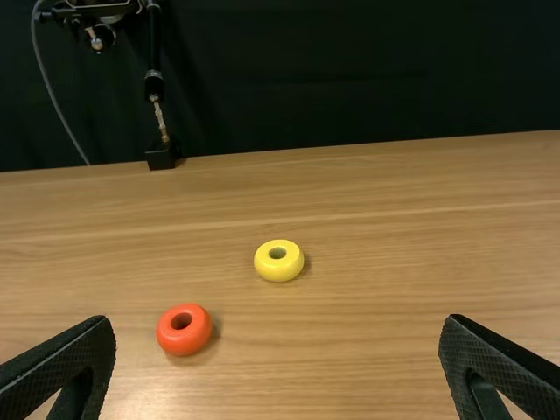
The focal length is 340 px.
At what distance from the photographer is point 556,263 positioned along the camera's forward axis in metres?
0.312

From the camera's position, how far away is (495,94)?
0.639 metres

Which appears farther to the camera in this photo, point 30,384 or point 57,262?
point 57,262

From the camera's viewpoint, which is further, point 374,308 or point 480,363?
point 374,308

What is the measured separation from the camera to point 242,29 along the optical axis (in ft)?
1.997

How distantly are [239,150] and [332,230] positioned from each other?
1.304 ft

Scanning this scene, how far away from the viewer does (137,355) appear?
27.2cm

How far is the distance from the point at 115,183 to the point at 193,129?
0.710 ft

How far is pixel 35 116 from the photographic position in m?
0.700

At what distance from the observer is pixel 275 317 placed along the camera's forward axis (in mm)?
293

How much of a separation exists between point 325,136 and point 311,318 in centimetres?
48.6

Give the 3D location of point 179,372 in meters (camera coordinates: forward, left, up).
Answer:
(0.256, 0.072, -0.122)

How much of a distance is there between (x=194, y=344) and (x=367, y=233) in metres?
0.219

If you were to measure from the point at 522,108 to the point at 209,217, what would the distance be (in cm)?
63.6

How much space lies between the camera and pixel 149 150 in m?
0.591

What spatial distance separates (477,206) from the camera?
15.93 inches

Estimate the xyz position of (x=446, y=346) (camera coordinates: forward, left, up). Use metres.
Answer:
(0.091, -0.047, -0.037)

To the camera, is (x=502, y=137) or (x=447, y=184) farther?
(x=502, y=137)

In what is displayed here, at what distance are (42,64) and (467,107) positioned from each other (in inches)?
32.48

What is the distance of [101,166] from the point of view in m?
0.628

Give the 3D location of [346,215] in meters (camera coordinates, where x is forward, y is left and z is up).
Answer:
(0.416, -0.087, -0.005)

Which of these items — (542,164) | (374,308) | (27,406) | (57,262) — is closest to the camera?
(27,406)

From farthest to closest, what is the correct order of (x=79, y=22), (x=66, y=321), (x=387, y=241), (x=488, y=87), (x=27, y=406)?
(x=488, y=87)
(x=79, y=22)
(x=387, y=241)
(x=66, y=321)
(x=27, y=406)
